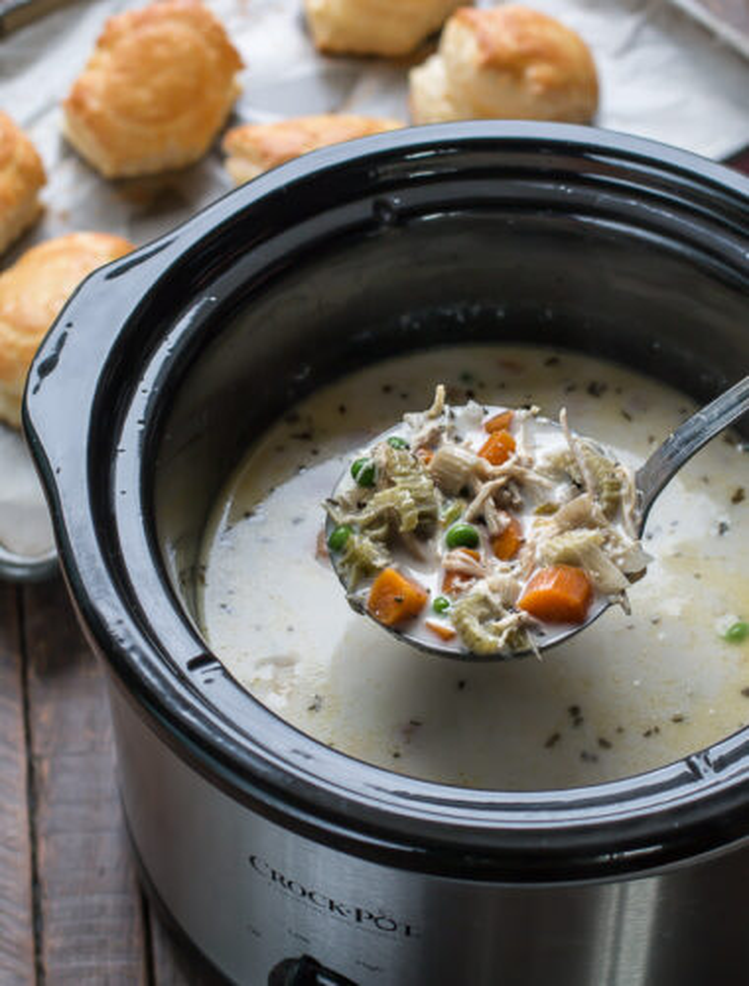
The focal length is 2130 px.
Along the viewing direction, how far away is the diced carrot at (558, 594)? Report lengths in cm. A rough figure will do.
I'd say 58 cm.

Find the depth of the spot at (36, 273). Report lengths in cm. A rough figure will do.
Roughly 78 cm from the viewpoint.

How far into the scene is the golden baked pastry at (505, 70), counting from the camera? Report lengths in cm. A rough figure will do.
Roughly 85 cm.

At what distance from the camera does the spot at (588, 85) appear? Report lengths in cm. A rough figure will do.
The depth is 86 cm.

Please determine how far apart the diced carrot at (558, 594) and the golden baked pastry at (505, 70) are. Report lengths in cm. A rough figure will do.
I get 33 cm.

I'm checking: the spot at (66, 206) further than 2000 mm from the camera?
No

